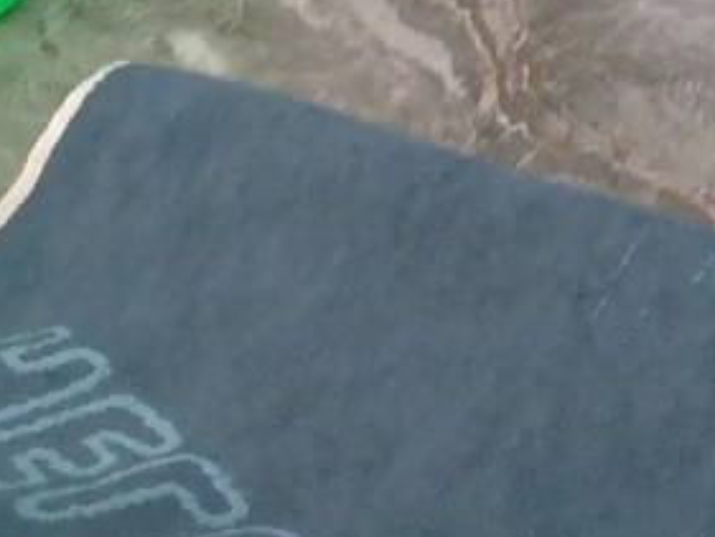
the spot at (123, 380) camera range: 27.3 centimetres
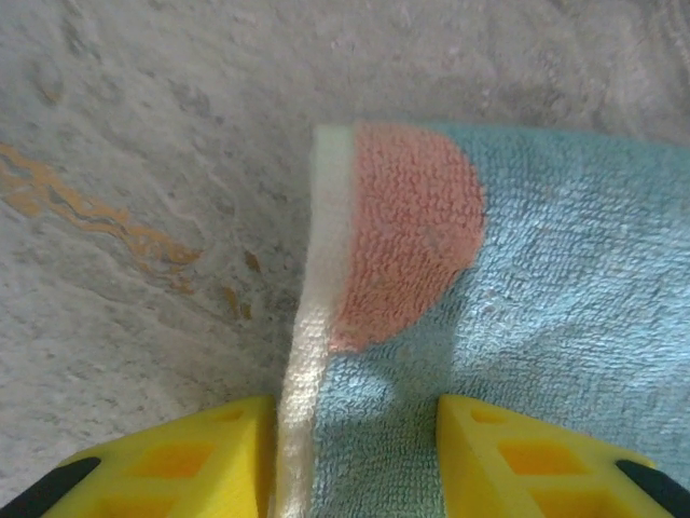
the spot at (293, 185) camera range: 8.5 centimetres
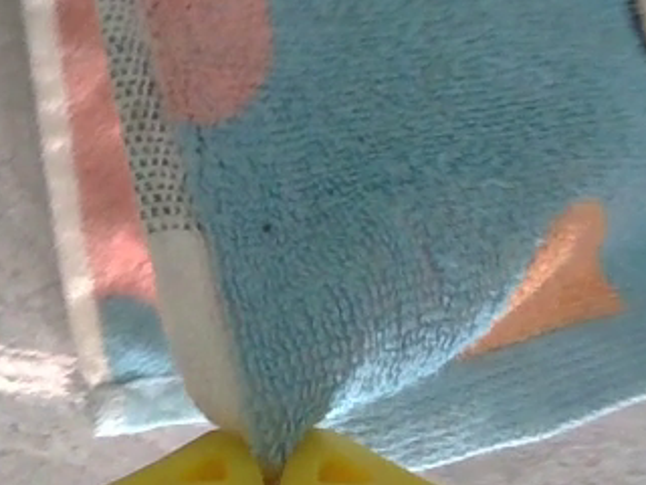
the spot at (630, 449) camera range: 25.2 centimetres
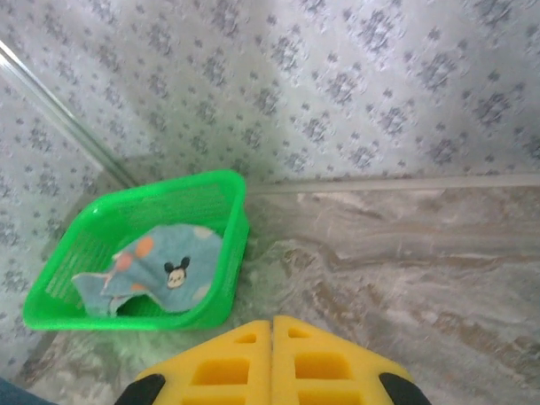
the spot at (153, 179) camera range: 80.2 centimetres
